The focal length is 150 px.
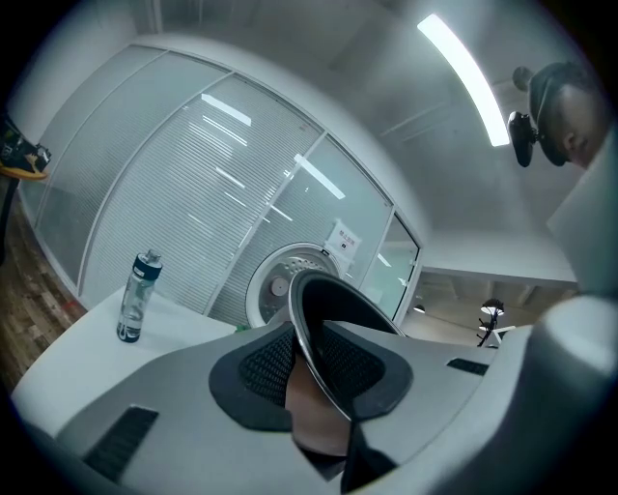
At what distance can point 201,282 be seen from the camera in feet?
2.652

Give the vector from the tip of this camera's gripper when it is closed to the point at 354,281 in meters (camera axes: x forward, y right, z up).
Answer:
(1.224, 0.440, -0.256)

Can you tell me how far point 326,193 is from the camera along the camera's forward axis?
46.21 inches

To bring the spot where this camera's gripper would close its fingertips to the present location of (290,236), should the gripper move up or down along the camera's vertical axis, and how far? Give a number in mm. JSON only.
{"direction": "up", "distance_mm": 148}

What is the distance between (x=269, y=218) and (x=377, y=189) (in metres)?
1.189

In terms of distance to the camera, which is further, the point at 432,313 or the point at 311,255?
the point at 432,313

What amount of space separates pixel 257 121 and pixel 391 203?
157.0cm

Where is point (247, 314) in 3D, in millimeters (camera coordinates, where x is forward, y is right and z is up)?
(267, -120, -131)

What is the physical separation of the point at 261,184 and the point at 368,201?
1.030 metres

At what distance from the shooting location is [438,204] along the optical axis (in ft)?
6.032

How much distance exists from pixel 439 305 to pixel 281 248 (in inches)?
234.18

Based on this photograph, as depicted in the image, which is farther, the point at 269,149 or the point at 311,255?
the point at 269,149

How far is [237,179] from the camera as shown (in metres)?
0.877

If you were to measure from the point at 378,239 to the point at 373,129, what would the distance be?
4.348 feet

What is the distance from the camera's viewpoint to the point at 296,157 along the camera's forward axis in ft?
3.433

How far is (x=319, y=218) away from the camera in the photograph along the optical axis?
1150mm

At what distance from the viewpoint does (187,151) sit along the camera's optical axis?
28.17 inches

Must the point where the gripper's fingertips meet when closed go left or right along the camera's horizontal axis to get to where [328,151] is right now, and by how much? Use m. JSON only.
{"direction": "right", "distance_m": 0.183}

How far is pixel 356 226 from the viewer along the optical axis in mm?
1313

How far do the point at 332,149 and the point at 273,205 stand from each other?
799 mm

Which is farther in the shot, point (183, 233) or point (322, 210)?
point (322, 210)

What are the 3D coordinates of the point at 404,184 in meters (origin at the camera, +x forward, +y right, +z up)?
(1.633, 1.273, 0.861)

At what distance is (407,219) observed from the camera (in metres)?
1.655

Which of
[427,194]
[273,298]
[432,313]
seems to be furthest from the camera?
[432,313]

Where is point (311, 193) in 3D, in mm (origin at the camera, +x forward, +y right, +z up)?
(1115, 30, 440)

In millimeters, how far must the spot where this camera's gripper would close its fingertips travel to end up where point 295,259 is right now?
235

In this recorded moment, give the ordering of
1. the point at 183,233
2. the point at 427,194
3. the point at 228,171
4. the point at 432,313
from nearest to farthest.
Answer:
the point at 183,233 → the point at 228,171 → the point at 427,194 → the point at 432,313
